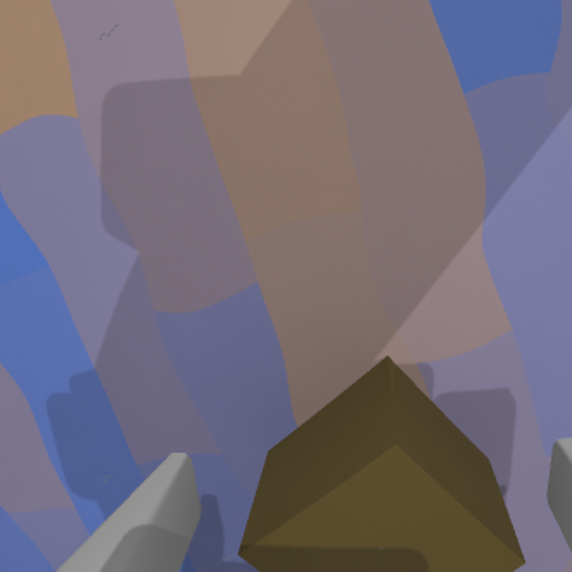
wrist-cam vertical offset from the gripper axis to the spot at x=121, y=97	Up 8.2 centimeters
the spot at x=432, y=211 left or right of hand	Right
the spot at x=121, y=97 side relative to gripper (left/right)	Left
